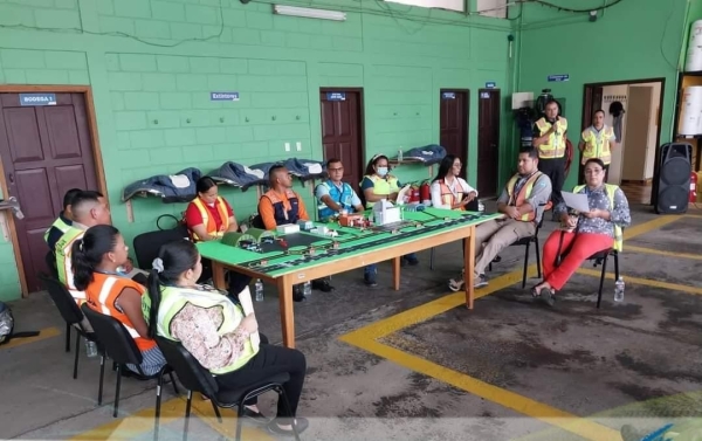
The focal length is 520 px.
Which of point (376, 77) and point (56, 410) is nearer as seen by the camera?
point (56, 410)

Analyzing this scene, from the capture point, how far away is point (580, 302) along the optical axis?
4.25 m

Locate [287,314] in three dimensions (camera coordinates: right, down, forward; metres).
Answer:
(-0.38, 0.55, 3.07)

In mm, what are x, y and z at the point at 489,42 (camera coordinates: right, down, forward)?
(2388, -3063, 8930)

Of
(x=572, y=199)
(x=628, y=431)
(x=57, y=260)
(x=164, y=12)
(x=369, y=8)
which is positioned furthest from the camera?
(x=369, y=8)

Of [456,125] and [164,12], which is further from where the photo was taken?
[456,125]

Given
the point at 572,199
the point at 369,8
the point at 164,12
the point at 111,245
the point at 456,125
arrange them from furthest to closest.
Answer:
the point at 456,125 > the point at 369,8 > the point at 164,12 > the point at 572,199 > the point at 111,245

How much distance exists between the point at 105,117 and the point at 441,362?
13.3 feet

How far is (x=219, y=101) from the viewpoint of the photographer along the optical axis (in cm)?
595

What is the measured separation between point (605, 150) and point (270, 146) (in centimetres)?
490

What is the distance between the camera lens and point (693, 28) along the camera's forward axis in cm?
731

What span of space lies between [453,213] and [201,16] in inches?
139

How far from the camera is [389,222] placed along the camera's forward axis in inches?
159

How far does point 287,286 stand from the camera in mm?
2963

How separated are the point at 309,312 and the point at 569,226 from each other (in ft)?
7.33

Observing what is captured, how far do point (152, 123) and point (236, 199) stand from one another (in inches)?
51.5

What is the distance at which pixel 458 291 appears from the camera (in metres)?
4.62

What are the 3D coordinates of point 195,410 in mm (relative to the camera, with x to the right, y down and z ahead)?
(-863, 1055, 2887)

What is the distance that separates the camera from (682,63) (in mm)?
7559

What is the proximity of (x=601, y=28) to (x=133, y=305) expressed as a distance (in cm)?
838

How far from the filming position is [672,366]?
3158 mm

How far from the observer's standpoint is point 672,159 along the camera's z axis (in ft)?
23.8

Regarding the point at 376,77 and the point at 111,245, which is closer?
the point at 111,245
